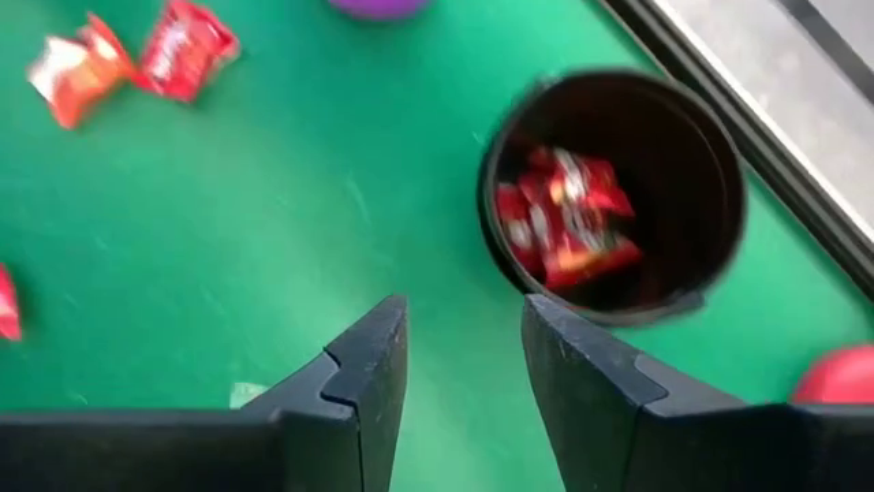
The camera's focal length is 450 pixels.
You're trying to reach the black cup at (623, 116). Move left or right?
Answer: right
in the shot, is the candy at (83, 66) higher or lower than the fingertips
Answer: higher
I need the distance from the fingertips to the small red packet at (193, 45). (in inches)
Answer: 14.3
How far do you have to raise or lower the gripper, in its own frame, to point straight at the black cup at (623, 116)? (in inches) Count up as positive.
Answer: 1.2
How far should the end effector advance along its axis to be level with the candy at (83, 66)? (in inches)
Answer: 10.4
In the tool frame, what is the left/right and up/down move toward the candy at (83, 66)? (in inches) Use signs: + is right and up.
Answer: (-10.9, 2.5)
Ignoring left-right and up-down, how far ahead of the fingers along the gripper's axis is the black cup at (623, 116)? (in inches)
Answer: 8.1
